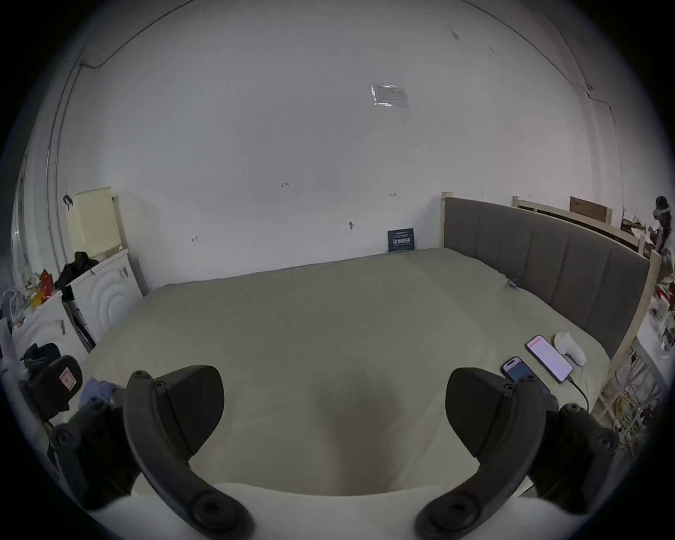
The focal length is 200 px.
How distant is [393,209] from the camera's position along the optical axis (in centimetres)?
112.6

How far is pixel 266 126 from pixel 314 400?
122.1 centimetres

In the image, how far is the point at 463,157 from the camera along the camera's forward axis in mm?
1034

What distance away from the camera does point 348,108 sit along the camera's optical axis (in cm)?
87.9

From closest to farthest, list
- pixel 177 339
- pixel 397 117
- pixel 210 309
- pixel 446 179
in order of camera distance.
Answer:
pixel 177 339
pixel 210 309
pixel 397 117
pixel 446 179

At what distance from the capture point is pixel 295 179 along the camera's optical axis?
0.999m

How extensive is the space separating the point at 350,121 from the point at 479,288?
103.9 centimetres

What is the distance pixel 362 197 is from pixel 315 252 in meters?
0.418

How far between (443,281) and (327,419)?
64.5 centimetres

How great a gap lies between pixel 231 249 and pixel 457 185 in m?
1.508

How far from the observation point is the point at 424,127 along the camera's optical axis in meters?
0.950

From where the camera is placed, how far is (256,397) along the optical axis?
37.0 centimetres

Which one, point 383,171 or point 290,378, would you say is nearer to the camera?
point 290,378

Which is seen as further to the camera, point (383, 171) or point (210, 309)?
point (383, 171)

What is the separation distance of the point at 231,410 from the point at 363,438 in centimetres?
28.8

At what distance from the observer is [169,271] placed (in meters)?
1.082

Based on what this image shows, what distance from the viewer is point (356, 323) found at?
58.6 cm

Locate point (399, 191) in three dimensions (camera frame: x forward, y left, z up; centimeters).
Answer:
(109.0, -36.5, 46.7)

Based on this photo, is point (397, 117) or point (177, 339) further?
point (397, 117)

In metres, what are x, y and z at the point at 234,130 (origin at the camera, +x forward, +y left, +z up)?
(0.839, 0.574, 0.783)

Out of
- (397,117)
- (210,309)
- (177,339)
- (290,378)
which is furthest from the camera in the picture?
(397,117)

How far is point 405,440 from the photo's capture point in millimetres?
254

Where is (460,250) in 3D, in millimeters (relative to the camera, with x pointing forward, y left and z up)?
(954, -666, 107)
